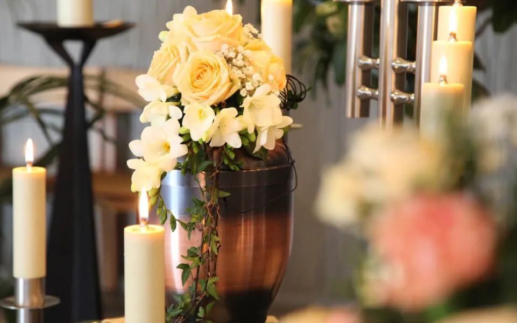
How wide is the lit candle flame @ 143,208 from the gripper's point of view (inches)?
0.5 in
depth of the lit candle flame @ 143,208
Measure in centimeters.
146.9 cm
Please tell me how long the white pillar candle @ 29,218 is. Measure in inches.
7.6 in
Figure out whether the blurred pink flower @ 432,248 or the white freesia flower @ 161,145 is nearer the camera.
The blurred pink flower
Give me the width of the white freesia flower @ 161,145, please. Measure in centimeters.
6.4 cm
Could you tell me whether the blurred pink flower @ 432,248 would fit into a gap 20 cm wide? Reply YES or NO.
YES
